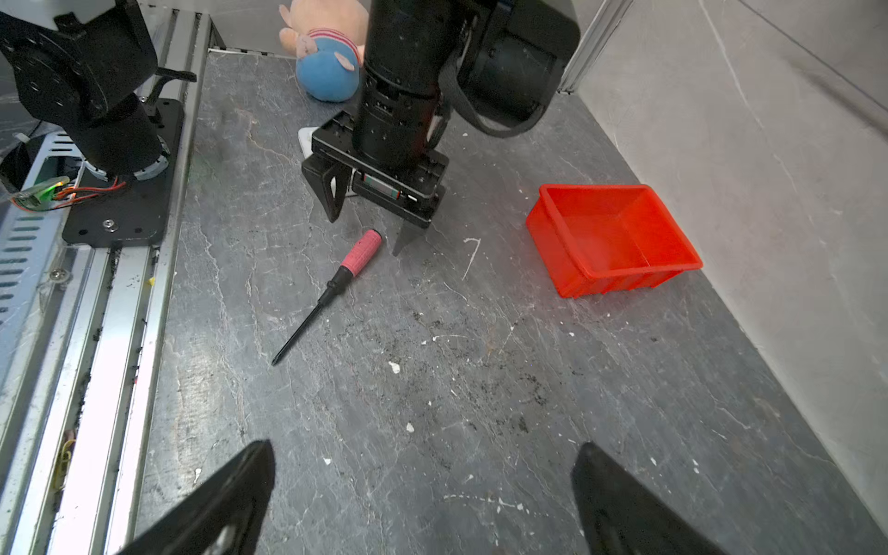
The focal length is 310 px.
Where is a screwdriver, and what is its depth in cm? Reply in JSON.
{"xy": [368, 243], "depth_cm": 33.6}
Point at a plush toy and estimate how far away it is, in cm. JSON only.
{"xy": [325, 31], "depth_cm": 42.5}
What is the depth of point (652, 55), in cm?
56.5
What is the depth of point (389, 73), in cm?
18.8
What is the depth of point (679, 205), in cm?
54.0
